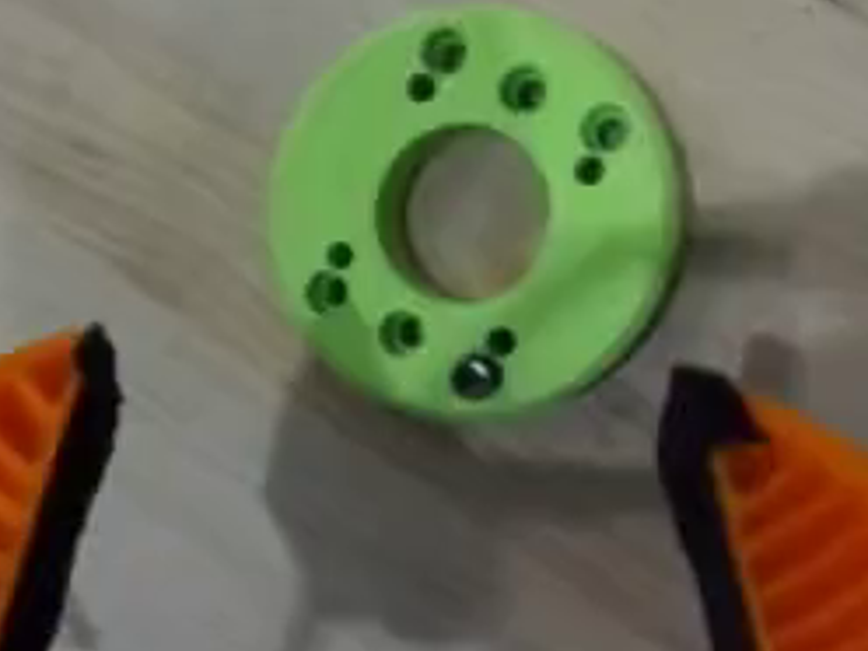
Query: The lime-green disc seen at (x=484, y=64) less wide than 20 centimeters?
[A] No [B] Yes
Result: [B] Yes
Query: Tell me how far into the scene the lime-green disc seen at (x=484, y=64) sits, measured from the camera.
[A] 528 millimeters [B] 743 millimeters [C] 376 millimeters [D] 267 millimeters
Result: [D] 267 millimeters
